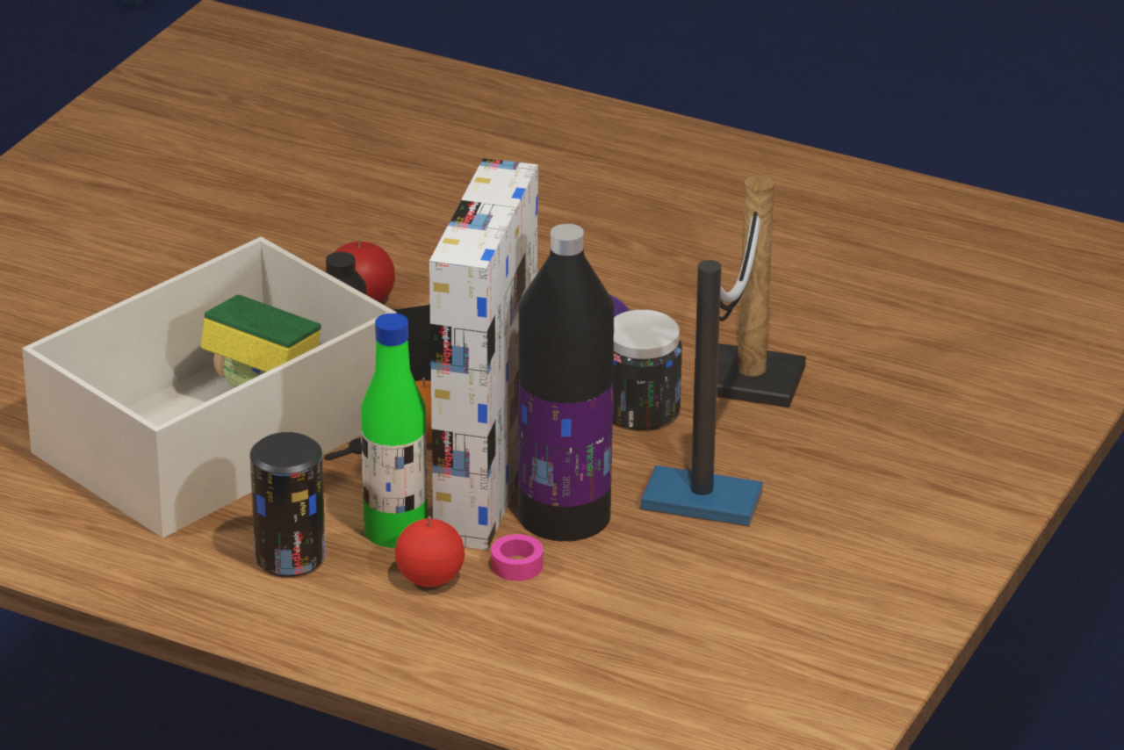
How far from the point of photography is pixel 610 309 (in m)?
3.335

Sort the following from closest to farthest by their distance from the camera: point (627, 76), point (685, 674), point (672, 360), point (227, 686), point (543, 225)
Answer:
point (685, 674) → point (672, 360) → point (543, 225) → point (227, 686) → point (627, 76)

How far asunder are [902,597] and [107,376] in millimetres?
813

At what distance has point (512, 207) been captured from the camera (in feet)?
10.969

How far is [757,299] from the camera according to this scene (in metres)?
3.603

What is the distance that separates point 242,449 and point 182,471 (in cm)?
7.4

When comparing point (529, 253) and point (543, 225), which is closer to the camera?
point (529, 253)

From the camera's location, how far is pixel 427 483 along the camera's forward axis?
11.532 feet

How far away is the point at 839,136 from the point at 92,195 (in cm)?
166.4

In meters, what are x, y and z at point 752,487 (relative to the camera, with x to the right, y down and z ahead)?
(0.182, 0.107, 3.486)

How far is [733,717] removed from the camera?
321.3 cm

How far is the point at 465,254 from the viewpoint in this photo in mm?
3273

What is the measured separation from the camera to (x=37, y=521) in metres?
3.457

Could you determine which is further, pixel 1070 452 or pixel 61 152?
pixel 61 152

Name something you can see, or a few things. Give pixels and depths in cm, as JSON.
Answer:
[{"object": "bottle", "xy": [565, 395], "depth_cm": 334.7}, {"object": "sponge", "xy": [257, 333], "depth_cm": 353.4}]

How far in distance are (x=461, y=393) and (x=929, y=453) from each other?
50.9 cm

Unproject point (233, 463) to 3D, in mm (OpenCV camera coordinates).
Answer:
(-311, 84, 3465)

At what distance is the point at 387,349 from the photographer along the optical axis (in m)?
3.324
